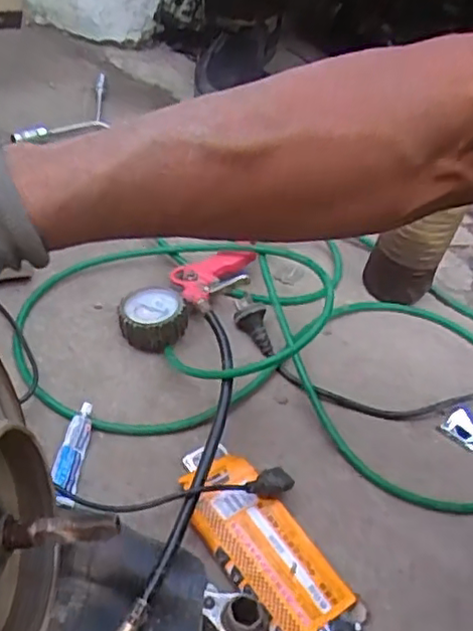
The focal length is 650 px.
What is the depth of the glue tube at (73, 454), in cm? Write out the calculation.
Edges: (84, 402), (60, 504)
Physical size ≈ 9.5 cm
Apparent size = √((84 − 60)² + (504 − 402)²) = 105 px
Distance from the camera = focal length × physical size / apparent size = 650 × 9.5 / 105 = 58.8 cm
